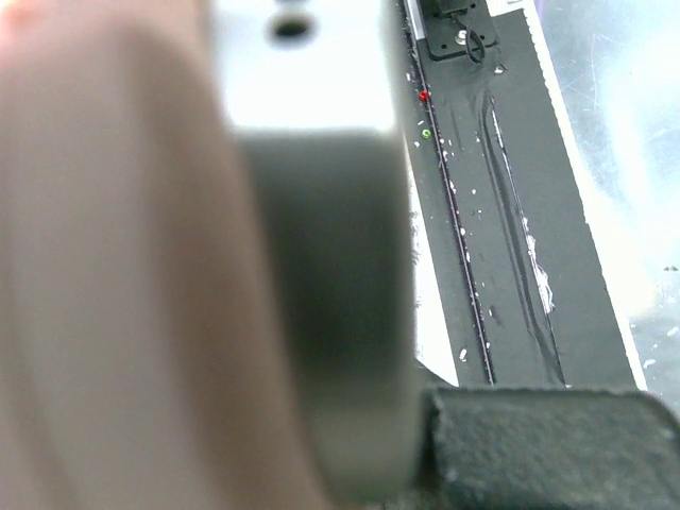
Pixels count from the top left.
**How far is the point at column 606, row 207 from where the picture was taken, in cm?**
~39.9 centimeters.

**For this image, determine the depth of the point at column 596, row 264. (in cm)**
~39.0 centimeters.

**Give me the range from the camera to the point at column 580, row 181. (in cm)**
~40.7 centimeters.

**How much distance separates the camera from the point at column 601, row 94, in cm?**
~41.8 centimeters.

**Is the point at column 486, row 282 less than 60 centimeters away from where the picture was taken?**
Yep.

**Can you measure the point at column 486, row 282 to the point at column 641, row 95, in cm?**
~24.6 centimeters.

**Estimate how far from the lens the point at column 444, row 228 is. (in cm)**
~42.4 centimeters.

